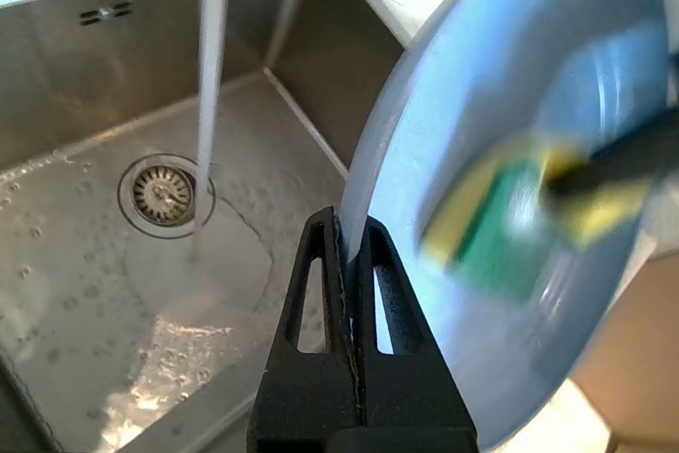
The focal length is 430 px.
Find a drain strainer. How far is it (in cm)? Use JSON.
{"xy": [163, 185], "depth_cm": 56.6}
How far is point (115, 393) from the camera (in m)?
0.47
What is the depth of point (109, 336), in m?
0.49
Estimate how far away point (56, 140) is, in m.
0.51
